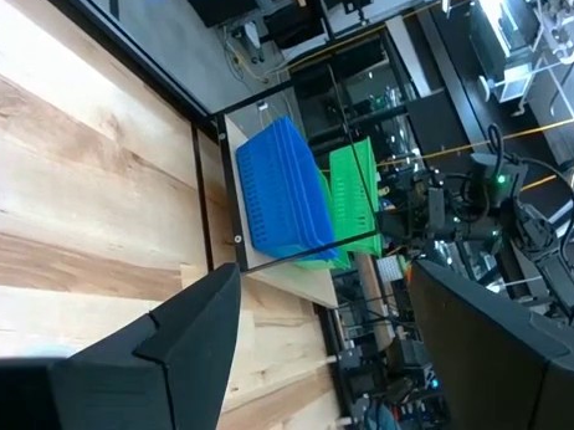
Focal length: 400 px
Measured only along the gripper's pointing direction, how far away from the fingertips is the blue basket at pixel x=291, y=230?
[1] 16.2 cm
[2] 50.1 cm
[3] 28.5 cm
[3] 28.5 cm

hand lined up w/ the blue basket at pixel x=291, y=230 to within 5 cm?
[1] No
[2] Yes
[1] No

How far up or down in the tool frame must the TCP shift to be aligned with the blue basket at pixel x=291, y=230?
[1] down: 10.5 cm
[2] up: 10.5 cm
[1] down: 10.5 cm

